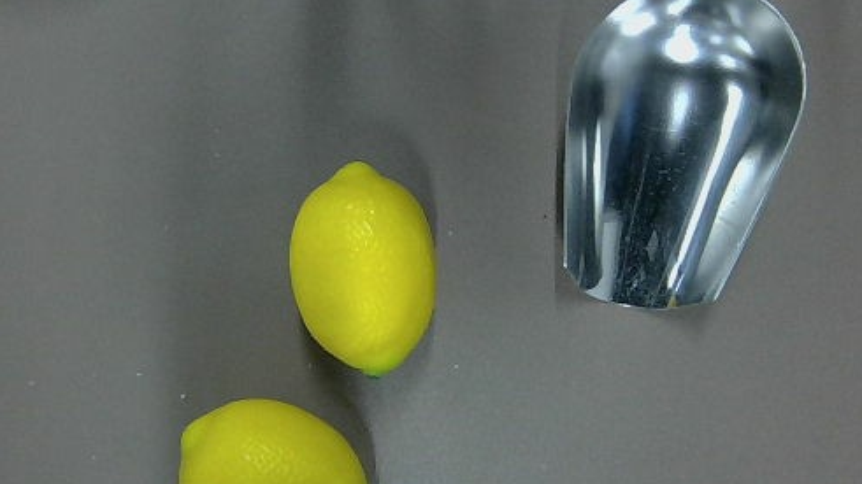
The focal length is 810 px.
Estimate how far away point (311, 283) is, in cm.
34.3
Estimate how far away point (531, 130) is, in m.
0.391
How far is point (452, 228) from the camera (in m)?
0.392
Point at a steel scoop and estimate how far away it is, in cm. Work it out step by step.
Position in the image: (690, 76)
Edges: (617, 7), (802, 86)
Span in the image = √((802 − 617)² + (86 − 7)²) = 201 px
Physical span ≈ 8.4 cm
Distance = focal length × physical span / span in the image = 810 × 8.4 / 201 = 33.9 cm
